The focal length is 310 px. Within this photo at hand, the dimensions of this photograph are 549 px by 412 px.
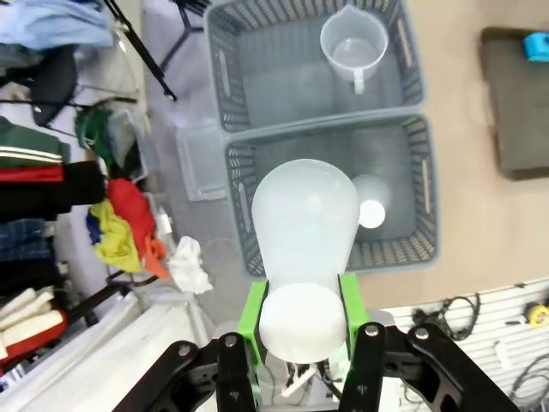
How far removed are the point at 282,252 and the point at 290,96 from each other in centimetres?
44.2

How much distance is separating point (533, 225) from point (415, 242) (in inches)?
10.94

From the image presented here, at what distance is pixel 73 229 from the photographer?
1.944 metres

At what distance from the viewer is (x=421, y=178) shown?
461 mm

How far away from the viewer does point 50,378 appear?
100.3cm

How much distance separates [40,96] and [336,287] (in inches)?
74.59

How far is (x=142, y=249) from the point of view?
1467mm

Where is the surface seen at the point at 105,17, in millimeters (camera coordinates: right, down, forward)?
(-1004, -1131, 1377)

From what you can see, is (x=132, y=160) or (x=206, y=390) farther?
(x=132, y=160)

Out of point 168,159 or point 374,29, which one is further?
point 168,159

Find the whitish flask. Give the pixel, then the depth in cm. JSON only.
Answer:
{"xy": [304, 219], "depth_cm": 17.4}

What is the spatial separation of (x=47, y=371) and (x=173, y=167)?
1.249 m

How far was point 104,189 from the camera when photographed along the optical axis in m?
1.396

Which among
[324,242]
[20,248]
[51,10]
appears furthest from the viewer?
[51,10]

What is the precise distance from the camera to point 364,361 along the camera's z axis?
8.7 cm

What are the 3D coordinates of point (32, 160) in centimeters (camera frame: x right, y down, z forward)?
(-86.1, -17.6, 84.9)

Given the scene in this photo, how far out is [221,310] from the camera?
170.5cm

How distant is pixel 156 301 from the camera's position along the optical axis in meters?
1.810
